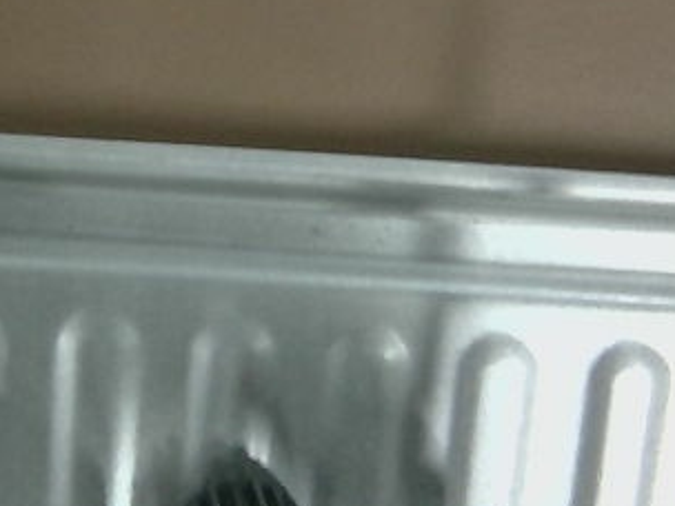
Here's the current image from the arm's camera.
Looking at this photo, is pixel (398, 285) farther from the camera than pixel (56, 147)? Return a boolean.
True
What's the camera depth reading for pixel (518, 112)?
The camera is separated from pixel (518, 112) by 158 millimetres.
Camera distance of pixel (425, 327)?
The camera sees pixel (425, 327) at a depth of 158 millimetres.
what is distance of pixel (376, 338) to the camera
Looking through the camera, pixel (376, 338) is about 157 millimetres away.
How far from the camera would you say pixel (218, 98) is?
The distance from the camera to pixel (218, 98) is 151 millimetres.
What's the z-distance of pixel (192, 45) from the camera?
Seen from the camera, pixel (192, 45) lies at a depth of 149 millimetres.
